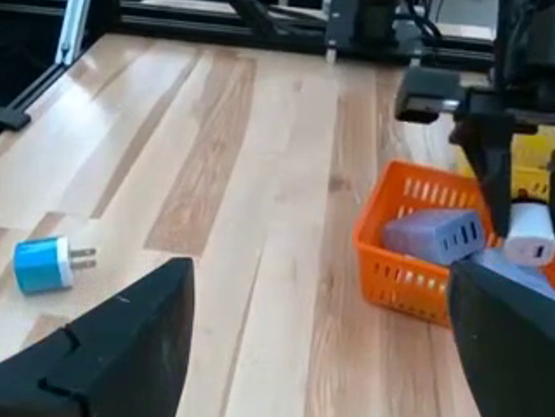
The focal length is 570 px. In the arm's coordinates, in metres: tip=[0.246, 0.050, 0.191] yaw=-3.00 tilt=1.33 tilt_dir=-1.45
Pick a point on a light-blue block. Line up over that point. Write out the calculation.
Light-blue block: pixel (439, 235)
Going straight down, the gripper lands: below the image
Offset right in the image ≈ 0.115 m
Offset up in the image ≈ 0.216 m
Image right, in the arm's axes = (cos(yaw), sin(yaw)) = (cos(-3.00), sin(-3.00)) = (-0.990, -0.141)
Image up, in the arm's axes = (-sin(yaw), cos(yaw)) = (0.141, -0.990)
Move = offset right * image right + offset up * image up = 0.115 * (-0.990, -0.141) + 0.216 * (0.141, -0.990) = (-0.083, -0.230) m
Target = tip + move = (0.246, 0.050) + (-0.083, -0.230) = (0.163, -0.180) m
Length of the move = sqrt((-0.083)^2 + (-0.230)^2) = 0.245 m
Already lined up (within 0.02 m)? 0.245 >= 0.02, so no
